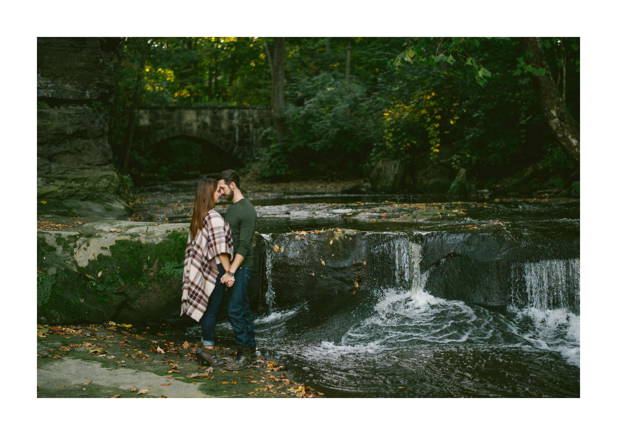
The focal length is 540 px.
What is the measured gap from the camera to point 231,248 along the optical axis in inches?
202

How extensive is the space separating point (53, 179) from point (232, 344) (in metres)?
7.07

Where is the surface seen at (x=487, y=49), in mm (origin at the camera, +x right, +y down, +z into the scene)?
(4699, -4412, 14062)

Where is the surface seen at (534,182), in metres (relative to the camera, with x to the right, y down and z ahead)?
(6.15, -0.94, 14.58)

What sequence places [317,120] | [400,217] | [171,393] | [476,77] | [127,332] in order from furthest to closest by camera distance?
[317,120]
[400,217]
[476,77]
[127,332]
[171,393]

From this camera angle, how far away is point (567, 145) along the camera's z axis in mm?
9836

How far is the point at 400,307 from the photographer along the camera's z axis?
7363mm

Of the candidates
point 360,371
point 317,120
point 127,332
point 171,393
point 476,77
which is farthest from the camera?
point 317,120

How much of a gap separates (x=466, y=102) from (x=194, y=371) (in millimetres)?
13374

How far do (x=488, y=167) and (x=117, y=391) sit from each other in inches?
556

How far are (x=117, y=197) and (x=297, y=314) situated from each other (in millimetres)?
6991

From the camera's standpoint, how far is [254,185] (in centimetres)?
2278

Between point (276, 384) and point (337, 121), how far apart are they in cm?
1814

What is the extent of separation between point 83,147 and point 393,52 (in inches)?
626

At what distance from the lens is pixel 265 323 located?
281 inches

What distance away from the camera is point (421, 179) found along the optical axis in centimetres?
1706

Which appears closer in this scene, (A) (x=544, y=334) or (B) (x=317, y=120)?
(A) (x=544, y=334)

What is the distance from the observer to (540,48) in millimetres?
9414

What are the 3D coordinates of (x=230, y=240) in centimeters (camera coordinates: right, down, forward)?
(-74, 22, 510)

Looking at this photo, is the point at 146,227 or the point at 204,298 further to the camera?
the point at 146,227

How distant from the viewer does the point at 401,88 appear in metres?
17.8

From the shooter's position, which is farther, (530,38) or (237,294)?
(530,38)

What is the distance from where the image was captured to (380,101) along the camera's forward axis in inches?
789
